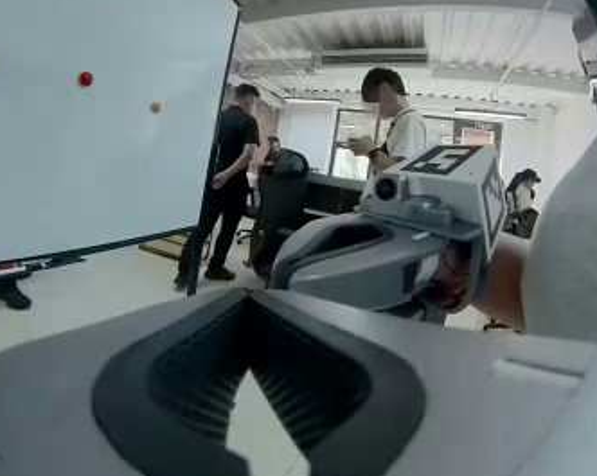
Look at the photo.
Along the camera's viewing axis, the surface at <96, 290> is 160 centimetres out.
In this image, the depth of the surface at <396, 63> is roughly 275 centimetres.
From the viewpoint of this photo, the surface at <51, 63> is 30 centimetres away.
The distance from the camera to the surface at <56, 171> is 41 centimetres.
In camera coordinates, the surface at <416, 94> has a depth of 428 centimetres.
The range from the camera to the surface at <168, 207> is 79 centimetres.
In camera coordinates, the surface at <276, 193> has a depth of 162 centimetres.
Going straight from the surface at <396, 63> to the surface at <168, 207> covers 318 centimetres.
